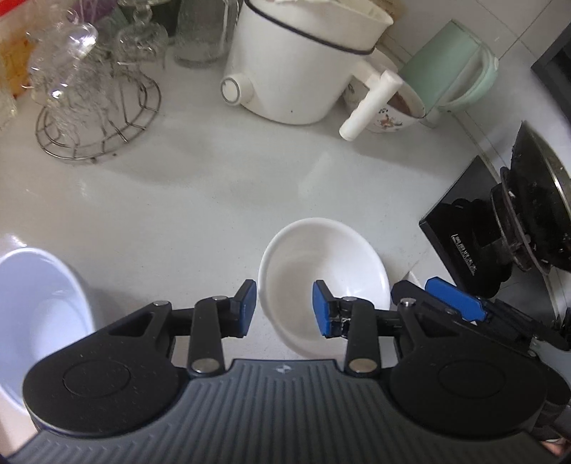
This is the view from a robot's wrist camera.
Which lies at a shorter distance from the camera: the spot at (143, 190) or the spot at (152, 64)?
Answer: spot at (143, 190)
Find the depth of the spot at (245, 11). I need it in centimeters. Roughly is fine. Number only.
Answer: 23
How far does the spot at (293, 265) lie from the point of view of this shot? I need it in centimeters. Roughly is fine. Number only.
Answer: 24
Need the closer of the spot at (418, 46) and the spot at (378, 273) to the camera.
Answer: spot at (378, 273)
